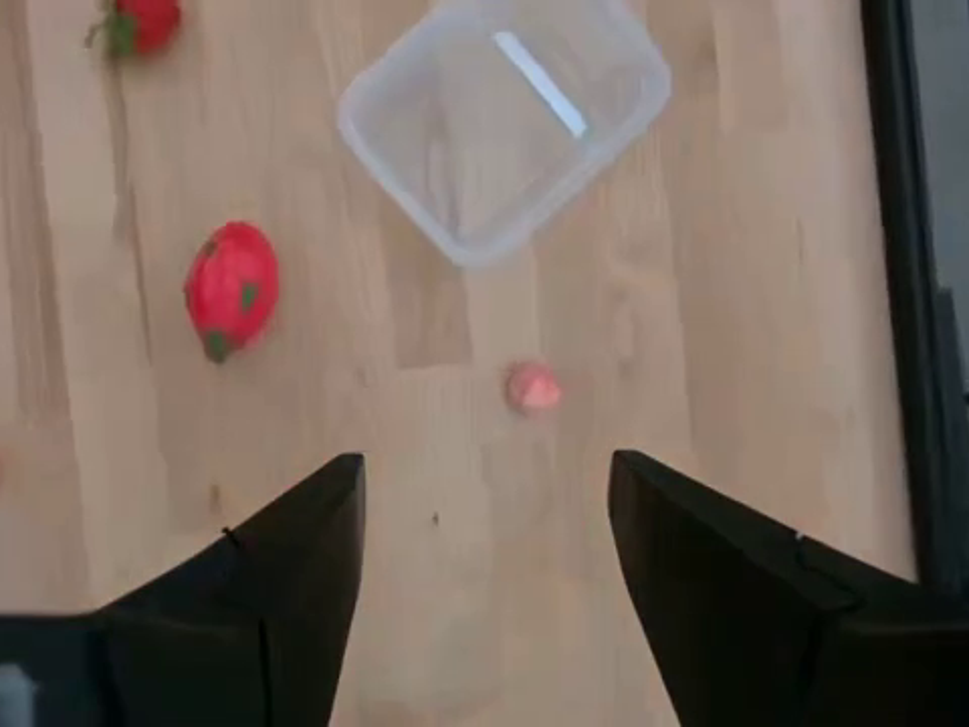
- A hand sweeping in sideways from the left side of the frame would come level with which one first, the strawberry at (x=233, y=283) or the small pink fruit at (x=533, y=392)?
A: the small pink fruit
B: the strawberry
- B
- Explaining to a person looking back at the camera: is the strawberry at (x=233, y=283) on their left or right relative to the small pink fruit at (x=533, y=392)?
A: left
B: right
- B
